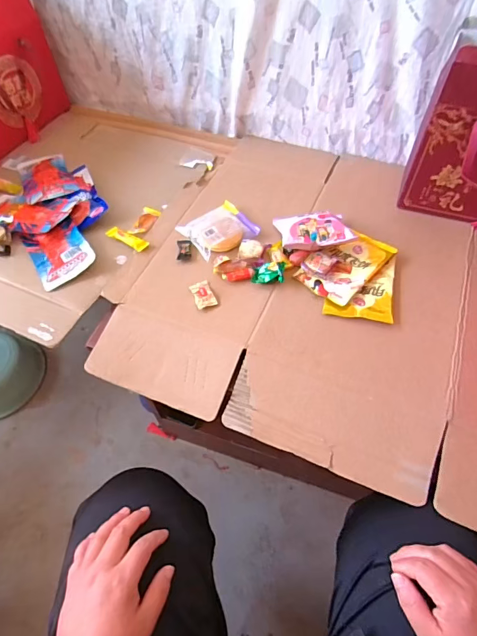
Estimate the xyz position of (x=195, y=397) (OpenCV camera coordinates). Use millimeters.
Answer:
(-61, 113, 564)

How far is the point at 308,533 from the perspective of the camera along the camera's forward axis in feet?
2.89

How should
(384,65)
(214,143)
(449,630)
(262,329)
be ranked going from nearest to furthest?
(449,630), (262,329), (384,65), (214,143)

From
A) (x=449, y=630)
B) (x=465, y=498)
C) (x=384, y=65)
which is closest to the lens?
(x=449, y=630)

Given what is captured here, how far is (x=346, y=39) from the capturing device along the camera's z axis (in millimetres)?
697

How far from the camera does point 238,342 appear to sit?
1.942 ft

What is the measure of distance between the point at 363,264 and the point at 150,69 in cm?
65.3

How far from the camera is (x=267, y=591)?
82.3cm

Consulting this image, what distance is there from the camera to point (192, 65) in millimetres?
838

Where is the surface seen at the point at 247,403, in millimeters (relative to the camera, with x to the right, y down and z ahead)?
(13, 119, 559)

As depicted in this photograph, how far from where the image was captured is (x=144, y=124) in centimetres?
95.0

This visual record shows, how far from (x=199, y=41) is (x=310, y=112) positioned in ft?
0.86

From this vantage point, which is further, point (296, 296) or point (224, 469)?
point (224, 469)

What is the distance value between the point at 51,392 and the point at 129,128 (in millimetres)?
708

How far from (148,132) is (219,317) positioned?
0.55 meters

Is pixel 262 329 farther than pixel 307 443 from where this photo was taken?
Yes

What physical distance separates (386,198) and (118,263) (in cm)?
51.4

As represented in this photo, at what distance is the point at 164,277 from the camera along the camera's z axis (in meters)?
0.67

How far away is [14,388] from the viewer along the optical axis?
3.424 feet

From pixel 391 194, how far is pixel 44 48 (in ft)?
2.68

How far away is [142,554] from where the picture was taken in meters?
0.44

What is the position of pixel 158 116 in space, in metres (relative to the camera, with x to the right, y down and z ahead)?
(-0.192, -0.486, 0.959)

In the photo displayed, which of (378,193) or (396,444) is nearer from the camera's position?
(396,444)
